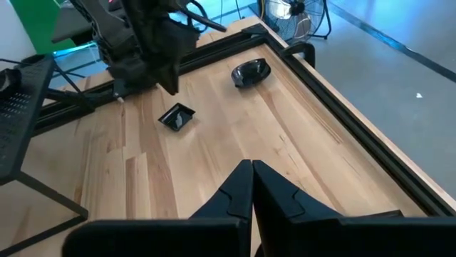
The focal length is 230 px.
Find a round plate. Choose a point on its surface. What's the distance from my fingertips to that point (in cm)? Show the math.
Where the fingertips would meet: pixel (254, 168), depth: about 10.9 cm
Round plate: pixel (251, 73), depth: about 52.5 cm
Ahead = object depth - fingertip depth = 52.5 - 10.9 = 41.6 cm
Right of the fingertips: about 3.3 cm
Down from the fingertips: about -14.5 cm
Straight-line distance = sqrt(ahead^2 + right^2 + down^2) = sqrt(41.6^2 + 3.3^2 + (-14.5)^2) = 44.2 cm
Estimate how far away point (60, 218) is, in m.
0.408
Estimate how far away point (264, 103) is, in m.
0.488
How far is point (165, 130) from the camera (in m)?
0.499
